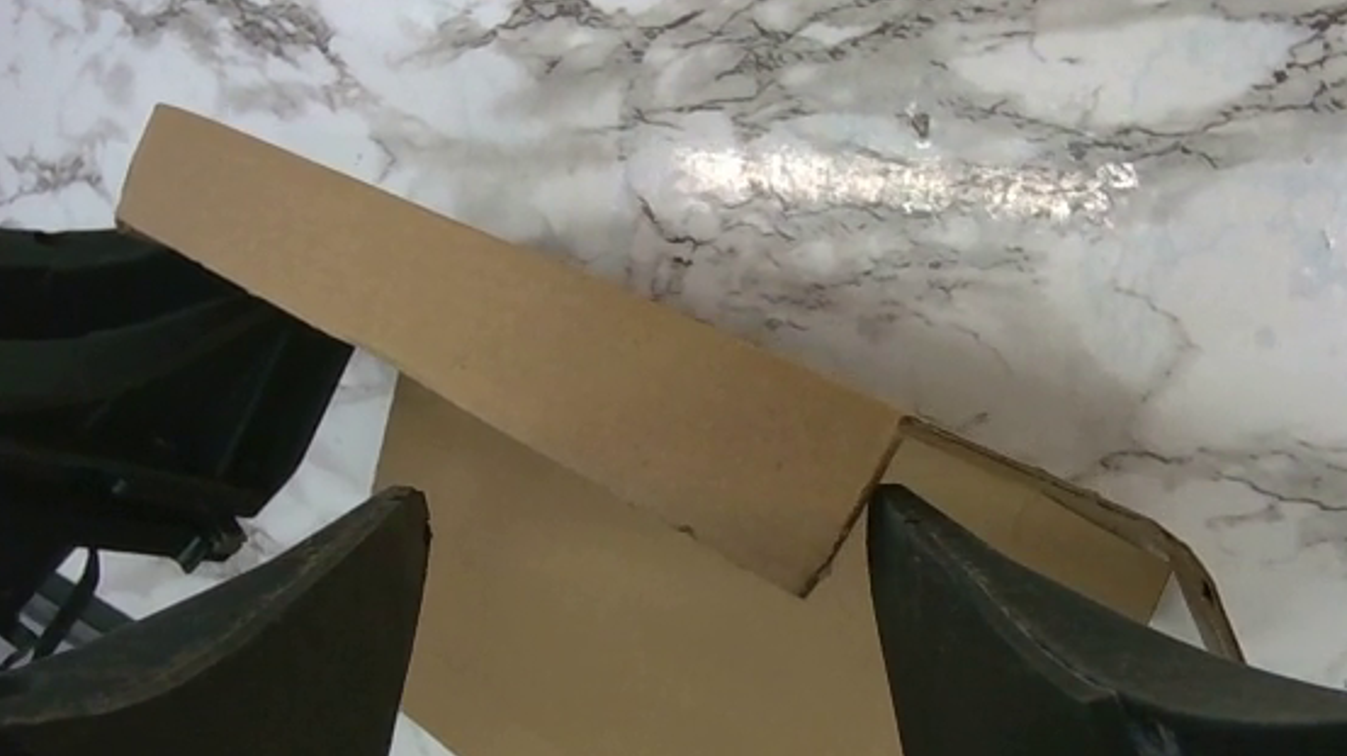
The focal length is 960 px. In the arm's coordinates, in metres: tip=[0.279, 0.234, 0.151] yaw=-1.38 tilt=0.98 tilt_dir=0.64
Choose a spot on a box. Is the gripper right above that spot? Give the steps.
Box: at (645, 655)
Going straight down, the gripper lands at: (647, 507)
Offset right in the picture ≈ -0.094 m
Offset up in the picture ≈ -0.074 m
Picture right, in the arm's axes = (cos(yaw), sin(yaw)) = (cos(-1.38), sin(-1.38)) = (0.190, -0.982)
Picture up, in the arm's axes = (-sin(yaw), cos(yaw)) = (0.982, 0.190)
Move = offset right · picture right + offset up · picture up = -0.094 · (0.190, -0.982) + (-0.074) · (0.982, 0.190) = (-0.091, 0.078) m
Goal = tip + move = (0.279, 0.234) + (-0.091, 0.078) = (0.188, 0.312) m
Distance to move = √((-0.091)² + 0.078²) = 0.120 m
Lined up (within 0.02 m)? 0.120 ≥ 0.02, so no
